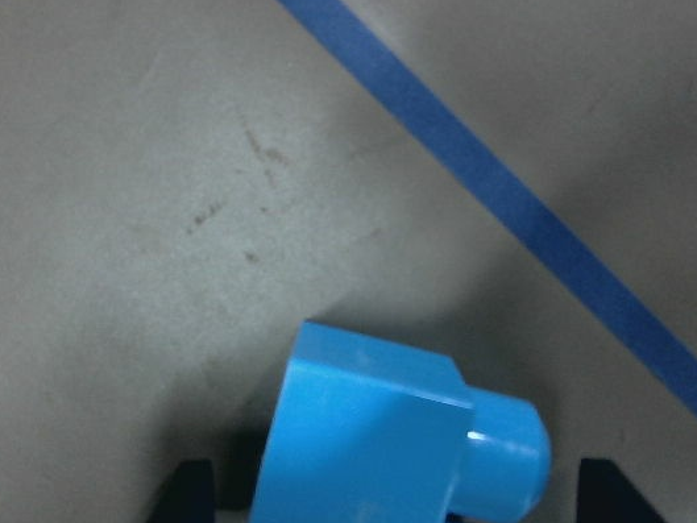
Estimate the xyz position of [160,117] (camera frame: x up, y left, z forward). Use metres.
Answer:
(0.033, 0.043, 0.140)

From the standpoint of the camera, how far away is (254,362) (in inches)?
5.86

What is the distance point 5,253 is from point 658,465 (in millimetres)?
166

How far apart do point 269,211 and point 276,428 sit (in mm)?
50

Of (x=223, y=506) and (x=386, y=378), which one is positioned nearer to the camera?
(x=386, y=378)

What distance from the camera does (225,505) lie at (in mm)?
155

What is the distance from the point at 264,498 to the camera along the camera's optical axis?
0.399 ft

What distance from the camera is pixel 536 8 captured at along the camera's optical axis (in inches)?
5.31

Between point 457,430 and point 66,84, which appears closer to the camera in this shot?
point 457,430

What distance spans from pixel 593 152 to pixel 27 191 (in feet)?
0.433

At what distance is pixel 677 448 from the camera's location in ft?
0.492

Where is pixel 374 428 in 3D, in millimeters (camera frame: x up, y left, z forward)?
(-32, -5, 119)

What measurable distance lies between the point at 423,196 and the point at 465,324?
0.106 ft

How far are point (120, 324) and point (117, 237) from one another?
21 mm

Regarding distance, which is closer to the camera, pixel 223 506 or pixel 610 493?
pixel 610 493

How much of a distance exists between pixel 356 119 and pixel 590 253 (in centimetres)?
6.3

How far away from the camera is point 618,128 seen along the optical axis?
13.8 centimetres

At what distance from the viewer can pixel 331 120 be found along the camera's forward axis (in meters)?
0.140

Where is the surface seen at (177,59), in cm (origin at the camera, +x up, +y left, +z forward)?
(4.6, 3.9, 13.8)

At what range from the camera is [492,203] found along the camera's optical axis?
142 mm

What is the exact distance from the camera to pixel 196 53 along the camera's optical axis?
0.452 feet
